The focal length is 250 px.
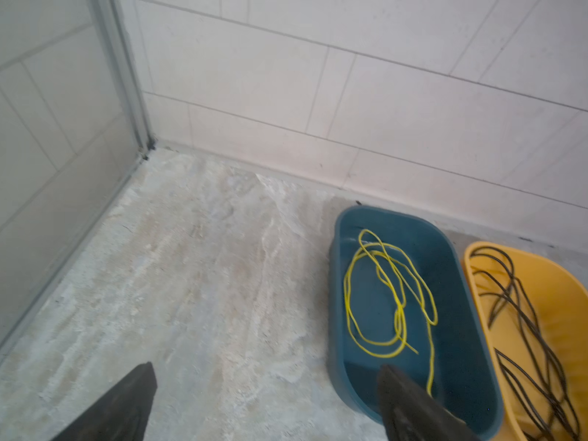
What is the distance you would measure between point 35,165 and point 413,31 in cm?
49.6

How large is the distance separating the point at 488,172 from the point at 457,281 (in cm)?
22.1

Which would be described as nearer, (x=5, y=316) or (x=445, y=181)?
(x=5, y=316)

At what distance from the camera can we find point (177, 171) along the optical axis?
16.45 inches

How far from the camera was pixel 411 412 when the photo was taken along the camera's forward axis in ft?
0.233

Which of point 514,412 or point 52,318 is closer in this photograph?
point 52,318

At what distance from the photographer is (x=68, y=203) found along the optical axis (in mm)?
337

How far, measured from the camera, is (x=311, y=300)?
1.104 ft

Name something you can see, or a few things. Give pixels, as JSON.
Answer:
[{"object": "thin yellow-green cord", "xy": [347, 305]}]

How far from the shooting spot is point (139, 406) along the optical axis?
80 mm

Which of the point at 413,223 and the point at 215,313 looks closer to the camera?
the point at 215,313

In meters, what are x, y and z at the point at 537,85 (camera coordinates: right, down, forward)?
(0.298, -0.156, 0.358)

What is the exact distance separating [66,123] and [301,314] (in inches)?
16.02

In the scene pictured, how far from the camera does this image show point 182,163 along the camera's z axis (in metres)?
0.431

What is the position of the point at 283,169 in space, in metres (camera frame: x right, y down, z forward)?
(-0.025, -0.092, 0.493)

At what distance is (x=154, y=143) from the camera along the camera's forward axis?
18.80 inches

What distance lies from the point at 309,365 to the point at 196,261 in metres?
0.195

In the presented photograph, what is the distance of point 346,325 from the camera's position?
0.322 m
